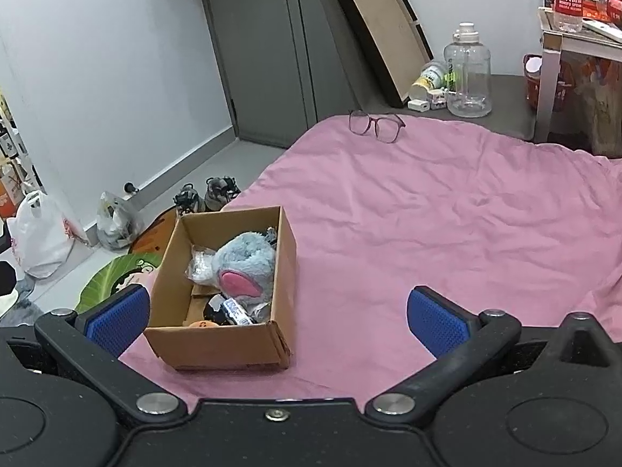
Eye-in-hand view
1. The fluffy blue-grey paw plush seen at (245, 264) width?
Approximately 7.6 cm.
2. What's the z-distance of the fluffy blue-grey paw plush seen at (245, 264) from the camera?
I'd estimate 46.8 cm.
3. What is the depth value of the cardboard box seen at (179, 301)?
Looks like 52.0 cm.
